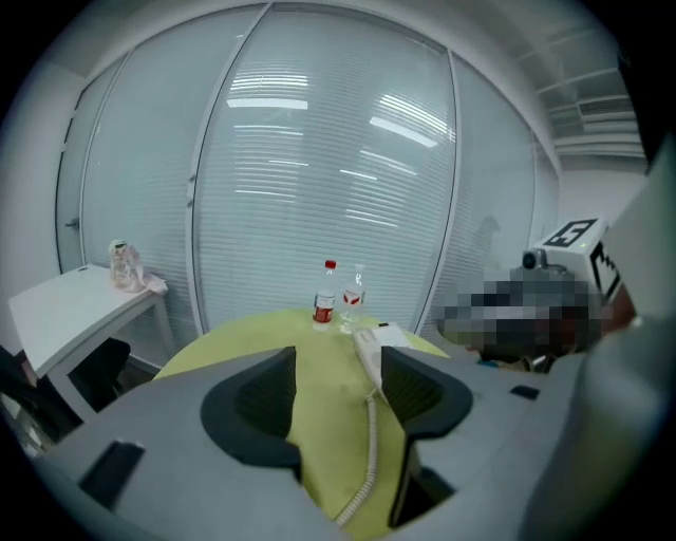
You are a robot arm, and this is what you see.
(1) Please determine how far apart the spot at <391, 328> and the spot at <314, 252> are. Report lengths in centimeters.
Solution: 39.8 centimeters
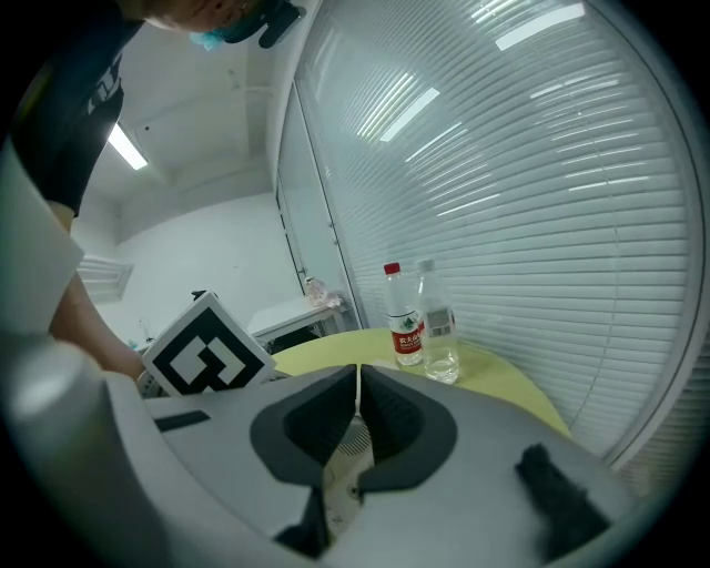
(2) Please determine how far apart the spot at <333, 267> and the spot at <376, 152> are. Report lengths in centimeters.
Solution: 69.9 centimeters
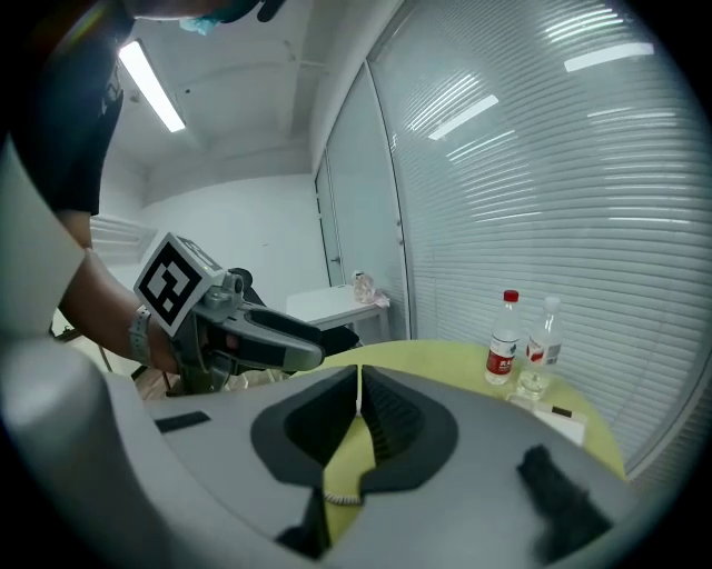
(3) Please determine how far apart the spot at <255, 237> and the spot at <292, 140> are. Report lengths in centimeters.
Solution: 181.1 centimeters
